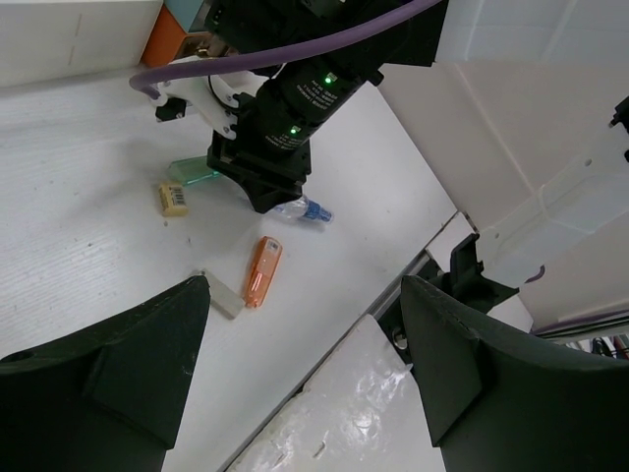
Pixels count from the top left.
To centre the yellowish eraser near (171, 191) by trimming the frame, which side should I trim, right or left? right
Would shifting the gripper to the left, as the camera sees it, shrink its sideways misalignment with the yellowish eraser? yes
